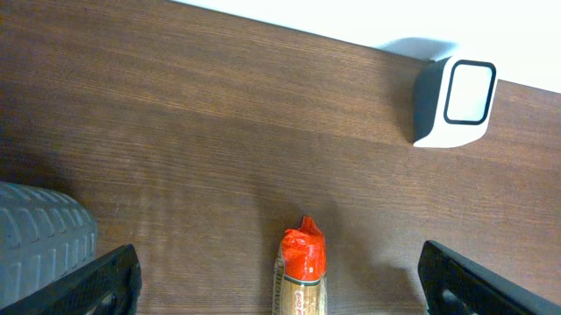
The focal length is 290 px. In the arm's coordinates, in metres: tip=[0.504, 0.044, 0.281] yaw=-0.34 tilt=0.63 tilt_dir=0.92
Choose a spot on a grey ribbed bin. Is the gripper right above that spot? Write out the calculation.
Grey ribbed bin: at (47, 224)
Where the gripper would land: (231, 212)
Offset right in the image ≈ -0.156 m
Offset up in the image ≈ -0.004 m
Image right, in the arm's axes = (cos(yaw), sin(yaw)) = (cos(-0.34), sin(-0.34)) = (0.943, -0.333)
Image up, in the arm's axes = (-sin(yaw), cos(yaw)) = (0.333, 0.943)
Move = offset right * image right + offset up * image up = -0.156 * (0.943, -0.333) + (-0.004) * (0.333, 0.943) = (-0.148, 0.048) m
Target = tip + move = (0.504, 0.044) + (-0.148, 0.048) = (0.356, 0.092) m
Distance to move = sqrt((-0.148)^2 + 0.048^2) = 0.156 m
Lined up (within 0.02 m)? 0.156 >= 0.02, so no
